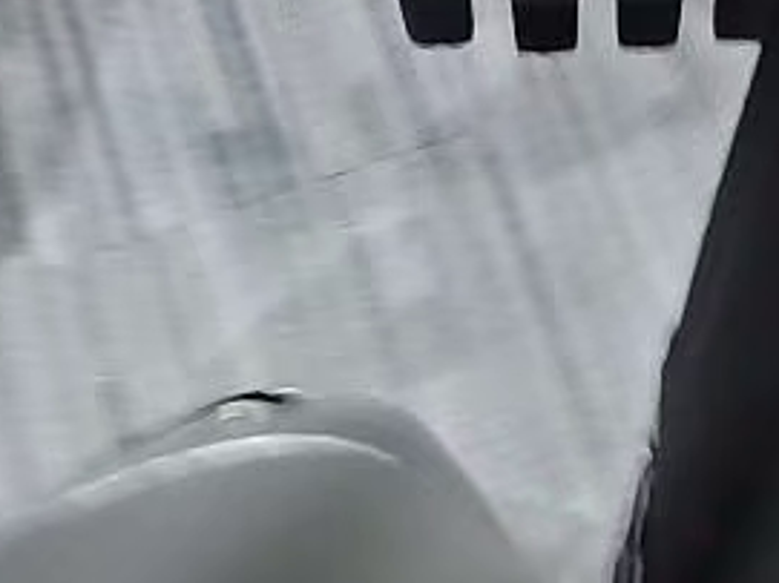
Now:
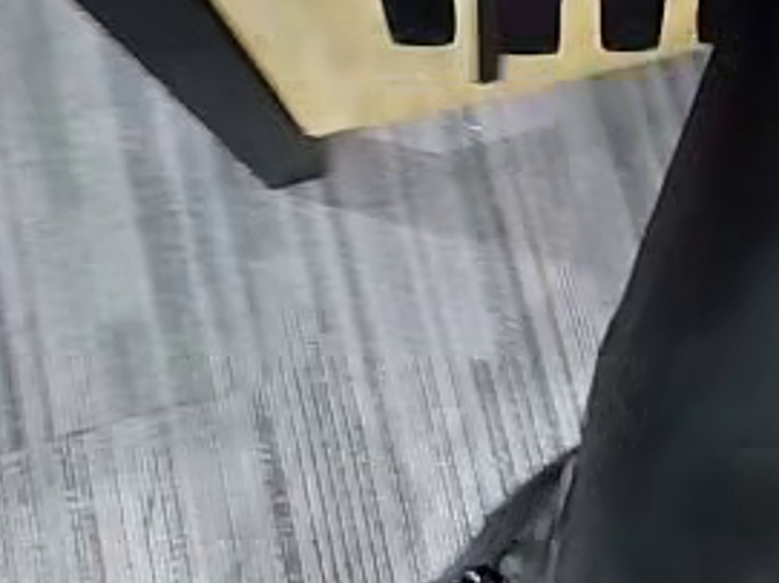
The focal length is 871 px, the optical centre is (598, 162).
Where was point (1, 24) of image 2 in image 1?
out of view
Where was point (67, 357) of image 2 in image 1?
[322, 114]
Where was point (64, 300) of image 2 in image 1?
[312, 69]
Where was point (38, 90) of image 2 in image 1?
out of view
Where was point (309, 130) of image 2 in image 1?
out of view
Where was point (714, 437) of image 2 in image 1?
on the gripper
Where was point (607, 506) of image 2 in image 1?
on the gripper
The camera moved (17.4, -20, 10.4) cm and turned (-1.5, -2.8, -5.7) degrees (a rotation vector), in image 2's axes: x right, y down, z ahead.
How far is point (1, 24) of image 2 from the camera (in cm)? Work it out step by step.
Match in image 1: out of view, so can't triangulate
Depth ≈ 61.5 cm
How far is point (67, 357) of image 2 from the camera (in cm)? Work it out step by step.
Match in image 1: (322, 114)
Lens distortion: small
Without the rotation = (322, 114) rotated by (1.5, 2.8, 5.7) degrees = (375, 67)
Shift in x = 375 - 67 = 308 px
Pixels from centre = 375 - 598 = -223 px
Depth = (focal length × move right - pixels from centre × move ahead) / shift = (871 × 17.4 - (-223) × 10.4) / 308 = (15155.4 - (-2319.2)) / 308 = 17474.6 / 308 = 56.7 cm
